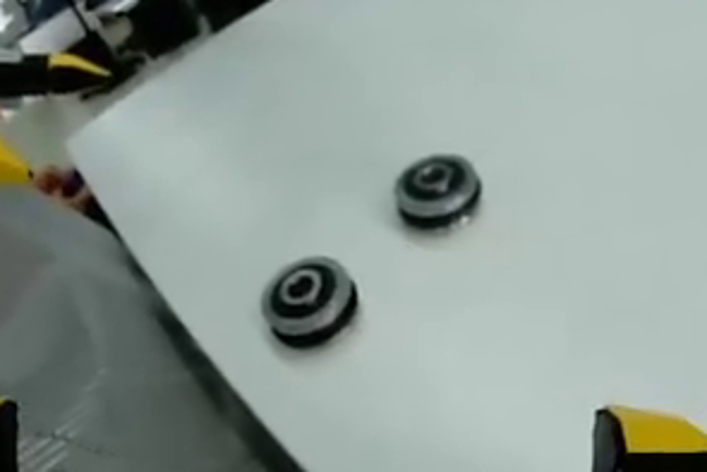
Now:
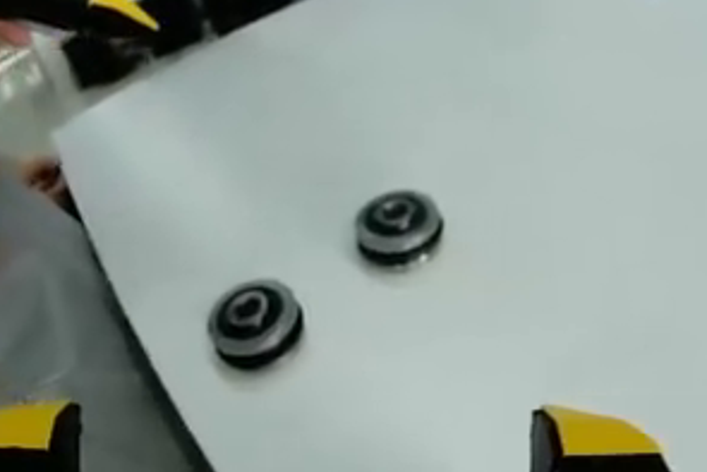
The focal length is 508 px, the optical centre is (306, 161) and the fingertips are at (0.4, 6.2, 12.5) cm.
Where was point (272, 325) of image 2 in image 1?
[327, 302]
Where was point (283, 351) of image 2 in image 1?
[341, 326]
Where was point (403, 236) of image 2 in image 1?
[443, 199]
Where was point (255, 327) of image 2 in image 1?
[310, 304]
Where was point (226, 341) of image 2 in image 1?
[282, 321]
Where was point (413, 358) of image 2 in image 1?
[467, 318]
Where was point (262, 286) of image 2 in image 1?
[312, 264]
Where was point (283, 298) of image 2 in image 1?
[335, 273]
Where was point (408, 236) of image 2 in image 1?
[448, 198]
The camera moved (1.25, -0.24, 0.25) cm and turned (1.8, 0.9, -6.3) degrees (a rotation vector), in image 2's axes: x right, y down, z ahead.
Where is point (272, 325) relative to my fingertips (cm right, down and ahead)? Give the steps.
In image 1: (327, 302)
Lens distortion: small
Without the rotation = (327, 302) rotated by (-1.8, -0.9, 6.3) degrees = (303, 320)
Disparity in x = 303 - 272 = 31 px
Pixels from centre = 303 - 306 = -3 px
Depth = (focal length * move right - pixels from centre * move ahead) / disparity = (508 * 1.25 - (-3) * 0.25) / 31 = (635 - (-0.75)) / 31 = 635.75 / 31 = 20.5 cm
Right of the camera ~ -1.4 cm
Down from the camera ~ 6.9 cm
From the fingertips = (right, down, depth) - fingertips = (-1.4, 6.9, 20.5) - (0.4, 6.2, 12.5) = (-1.8, 0.7, 8.0) cm
Is that point where the fingertips would close? no
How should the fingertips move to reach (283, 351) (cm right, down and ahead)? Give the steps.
In image 1: (341, 326)
Lens distortion: small
Without the rotation = (341, 326) rotated by (-1.8, -0.9, 6.3) degrees = (314, 346)
Disparity in x = 314 - 283 = 31 px
Pixels from centre = 314 - 306 = 8 px
Depth = (focal length * move right - pixels from centre * move ahead) / disparity = (508 * 1.25 - 8 * 0.25) / 31 = (635 - 2) / 31 = 633 / 31 = 20.4 cm
Right of the camera ~ -0.9 cm
Down from the camera ~ 8.0 cm
From the fingertips = (right, down, depth) - fingertips = (-0.9, 8.0, 20.4) - (0.4, 6.2, 12.5) = (-1.3, 1.8, 7.9) cm
Is that point where the fingertips would close? no
